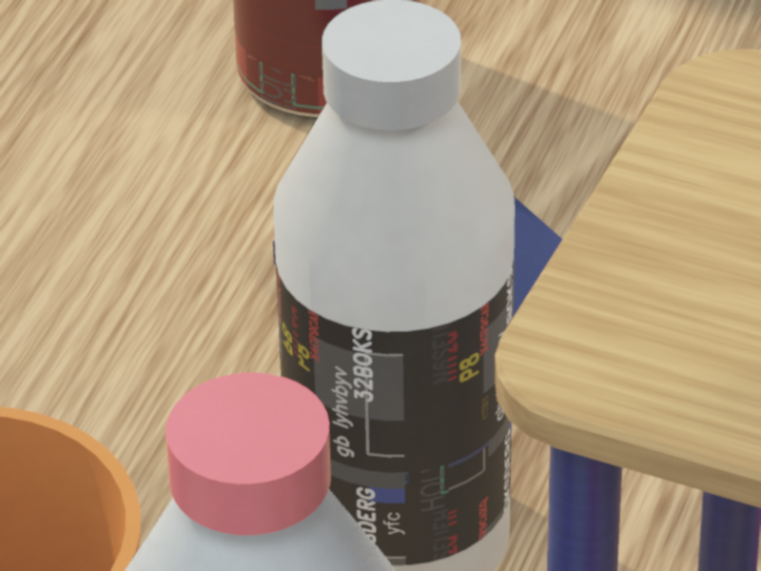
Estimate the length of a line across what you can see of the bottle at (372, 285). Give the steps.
Real size ≈ 5.3 cm
Endpoints: (277, 285), (513, 285)
Size in pixels = 513 − 277 = 236 px
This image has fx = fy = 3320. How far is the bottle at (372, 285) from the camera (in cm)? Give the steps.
Distance from the camera = focal length × real size ÷ size in pixels = 3320 × 5.3 ÷ 236 = 74.6 cm
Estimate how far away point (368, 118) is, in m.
0.714
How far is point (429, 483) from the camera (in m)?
0.768
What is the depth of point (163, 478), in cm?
82.9
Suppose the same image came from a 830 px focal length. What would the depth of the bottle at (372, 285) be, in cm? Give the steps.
Distance from the camera = focal length × real size ÷ size in pixels = 830 × 5.3 ÷ 236 = 18.6 cm
